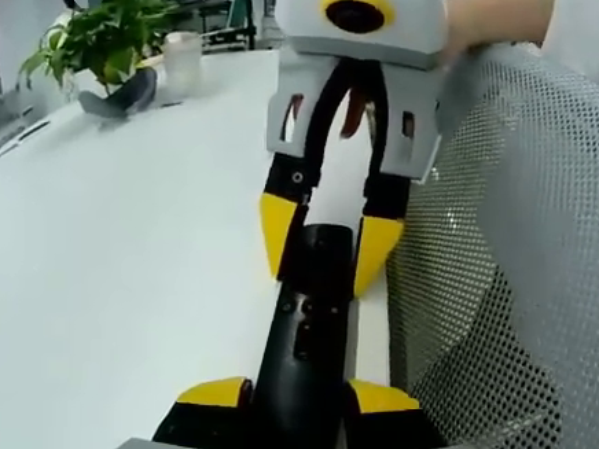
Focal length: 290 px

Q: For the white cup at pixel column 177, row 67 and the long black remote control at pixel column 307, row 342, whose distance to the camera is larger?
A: white cup
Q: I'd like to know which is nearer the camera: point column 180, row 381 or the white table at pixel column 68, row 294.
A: point column 180, row 381
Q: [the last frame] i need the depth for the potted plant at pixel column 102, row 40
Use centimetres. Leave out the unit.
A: 38.9
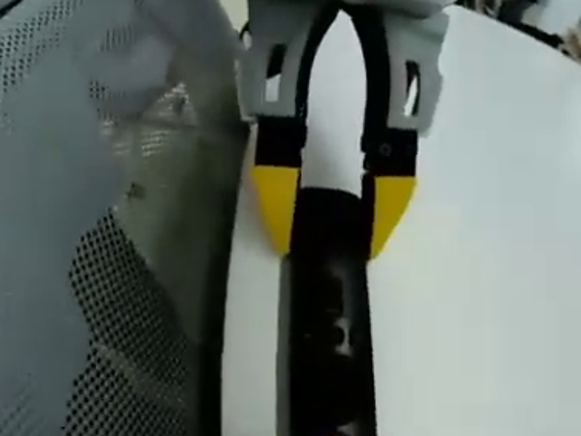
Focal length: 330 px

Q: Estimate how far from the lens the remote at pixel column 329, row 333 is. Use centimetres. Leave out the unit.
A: 13.2
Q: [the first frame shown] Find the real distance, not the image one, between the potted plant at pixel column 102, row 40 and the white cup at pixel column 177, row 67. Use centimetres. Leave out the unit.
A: 18.5
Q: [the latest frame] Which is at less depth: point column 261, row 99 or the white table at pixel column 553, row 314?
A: point column 261, row 99
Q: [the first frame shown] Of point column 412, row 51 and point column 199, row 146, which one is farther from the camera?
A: point column 199, row 146
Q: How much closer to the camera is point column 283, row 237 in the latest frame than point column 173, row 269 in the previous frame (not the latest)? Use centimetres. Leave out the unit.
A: 2.4
